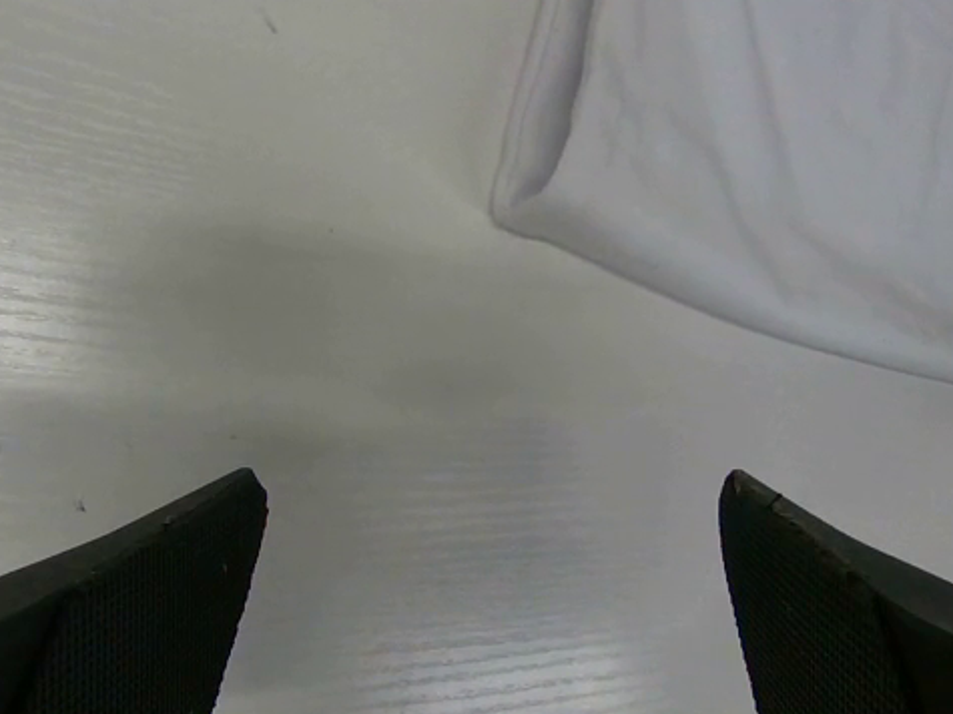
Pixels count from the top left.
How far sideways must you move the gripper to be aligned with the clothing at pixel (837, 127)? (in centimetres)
right 11.7 centimetres
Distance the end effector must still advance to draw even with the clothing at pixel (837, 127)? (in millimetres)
167 millimetres
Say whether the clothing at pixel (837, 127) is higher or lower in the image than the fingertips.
higher
